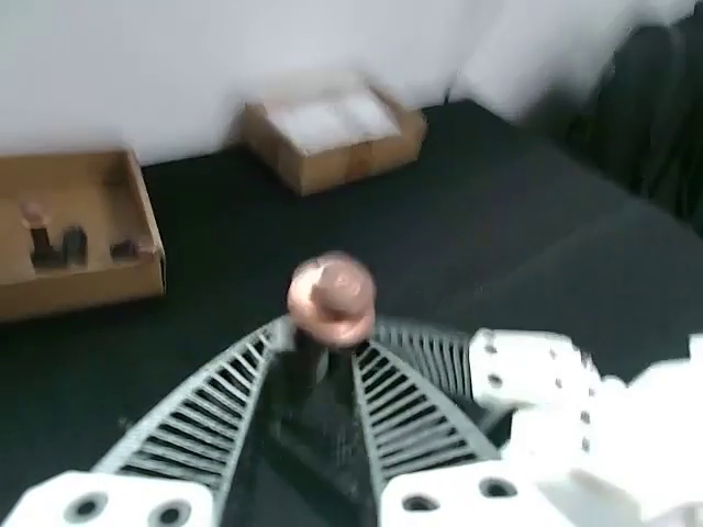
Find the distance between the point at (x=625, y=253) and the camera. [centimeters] 62cm.
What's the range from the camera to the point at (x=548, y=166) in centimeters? 79cm.
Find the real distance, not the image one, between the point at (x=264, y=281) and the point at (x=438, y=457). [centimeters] 39cm.
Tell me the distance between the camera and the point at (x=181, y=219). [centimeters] 52cm.
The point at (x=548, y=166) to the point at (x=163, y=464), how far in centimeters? 81cm.
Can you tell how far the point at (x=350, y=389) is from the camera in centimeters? 10cm.
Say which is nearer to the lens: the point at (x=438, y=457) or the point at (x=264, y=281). The point at (x=438, y=457).
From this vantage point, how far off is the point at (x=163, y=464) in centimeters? 8cm.
